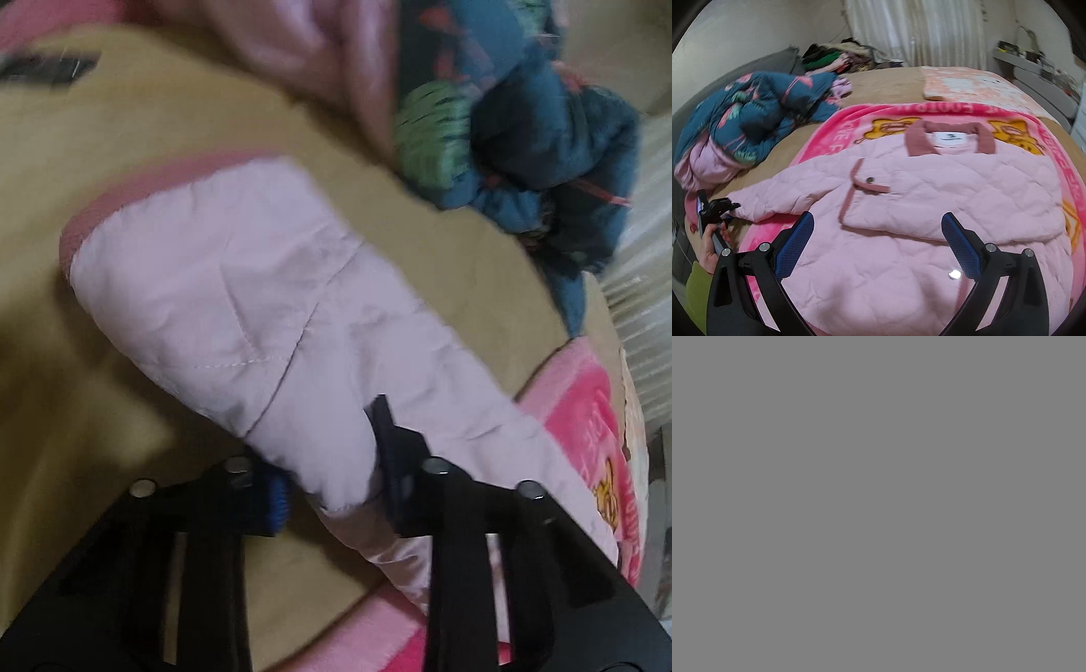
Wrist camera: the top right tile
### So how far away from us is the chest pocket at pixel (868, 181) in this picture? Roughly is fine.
11 inches

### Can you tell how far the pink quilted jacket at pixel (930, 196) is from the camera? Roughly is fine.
9 inches

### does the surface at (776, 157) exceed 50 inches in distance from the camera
no

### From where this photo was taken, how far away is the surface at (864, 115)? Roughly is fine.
22 inches

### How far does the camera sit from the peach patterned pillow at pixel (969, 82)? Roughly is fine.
30 inches

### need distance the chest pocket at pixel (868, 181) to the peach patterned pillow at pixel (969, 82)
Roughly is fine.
37 inches

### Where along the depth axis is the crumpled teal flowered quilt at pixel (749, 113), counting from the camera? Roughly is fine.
20 inches

